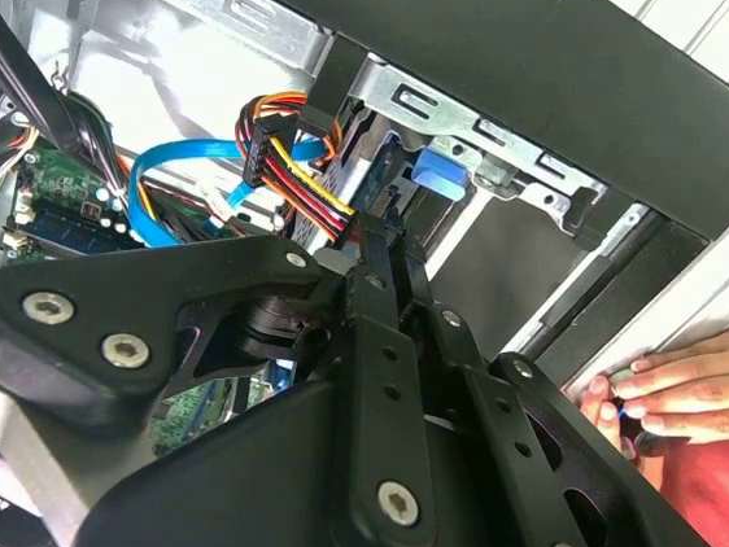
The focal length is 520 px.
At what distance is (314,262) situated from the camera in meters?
0.12

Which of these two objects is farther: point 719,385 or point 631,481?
point 719,385

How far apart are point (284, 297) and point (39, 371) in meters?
0.05

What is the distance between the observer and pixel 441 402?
0.11 metres

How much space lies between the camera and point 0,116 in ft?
0.80

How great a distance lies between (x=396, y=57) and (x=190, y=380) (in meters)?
0.09

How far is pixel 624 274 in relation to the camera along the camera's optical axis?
168mm

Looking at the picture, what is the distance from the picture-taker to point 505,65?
5.12 inches

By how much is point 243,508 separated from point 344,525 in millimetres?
13

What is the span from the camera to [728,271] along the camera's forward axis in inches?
15.57

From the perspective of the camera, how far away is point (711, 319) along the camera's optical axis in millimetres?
423

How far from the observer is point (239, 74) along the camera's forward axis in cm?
29.3

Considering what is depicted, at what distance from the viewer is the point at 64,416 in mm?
67

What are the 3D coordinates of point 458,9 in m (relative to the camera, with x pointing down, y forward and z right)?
(-0.063, 0.122, 0.022)

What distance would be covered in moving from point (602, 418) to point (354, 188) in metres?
0.36

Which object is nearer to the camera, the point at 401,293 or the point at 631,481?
the point at 631,481

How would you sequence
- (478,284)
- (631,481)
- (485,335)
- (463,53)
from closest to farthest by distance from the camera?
(631,481) < (463,53) < (485,335) < (478,284)

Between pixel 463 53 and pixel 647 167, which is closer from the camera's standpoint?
pixel 463 53

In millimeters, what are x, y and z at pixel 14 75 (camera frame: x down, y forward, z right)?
(-66, 165, -116)

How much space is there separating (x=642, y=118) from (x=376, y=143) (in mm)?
77

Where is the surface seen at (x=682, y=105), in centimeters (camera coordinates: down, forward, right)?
(-4.5, 13.9, 8.5)

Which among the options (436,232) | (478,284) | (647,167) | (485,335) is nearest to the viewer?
(647,167)

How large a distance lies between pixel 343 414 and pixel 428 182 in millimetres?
96
